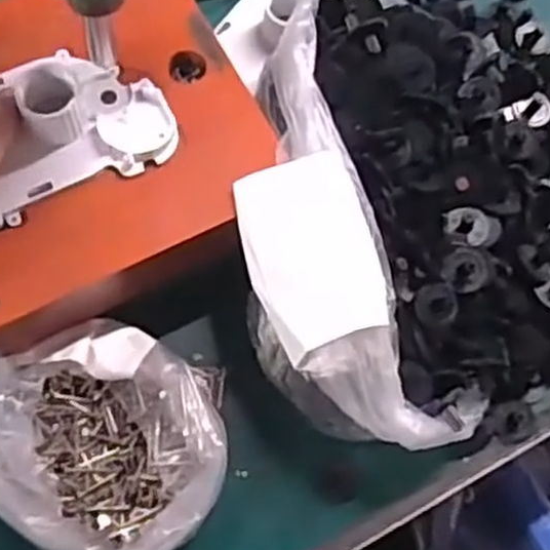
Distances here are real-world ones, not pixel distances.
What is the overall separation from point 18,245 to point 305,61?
15.3cm

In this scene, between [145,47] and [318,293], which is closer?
[318,293]

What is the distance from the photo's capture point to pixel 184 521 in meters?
0.348

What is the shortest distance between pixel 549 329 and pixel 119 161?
0.706ft

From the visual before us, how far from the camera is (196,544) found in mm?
361

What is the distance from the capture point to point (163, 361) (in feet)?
1.202

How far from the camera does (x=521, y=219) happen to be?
0.390m

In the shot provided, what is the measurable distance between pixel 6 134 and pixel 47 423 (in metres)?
0.131

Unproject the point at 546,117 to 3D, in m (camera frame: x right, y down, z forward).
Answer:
(0.141, -0.083, 0.433)

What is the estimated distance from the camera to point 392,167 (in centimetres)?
37.0

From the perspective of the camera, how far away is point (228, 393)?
387 millimetres

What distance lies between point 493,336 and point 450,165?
79mm

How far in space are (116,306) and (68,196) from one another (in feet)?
0.206

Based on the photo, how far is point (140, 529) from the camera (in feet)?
1.149

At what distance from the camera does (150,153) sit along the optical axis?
1.131 ft

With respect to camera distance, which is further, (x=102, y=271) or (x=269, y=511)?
(x=269, y=511)

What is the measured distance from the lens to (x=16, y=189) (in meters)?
0.337

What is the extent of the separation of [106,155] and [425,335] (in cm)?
15.8

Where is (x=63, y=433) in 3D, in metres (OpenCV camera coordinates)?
(-0.096, 0.071, 0.367)

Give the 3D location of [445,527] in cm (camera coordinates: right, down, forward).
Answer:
(11.0, 16.3, 55.6)
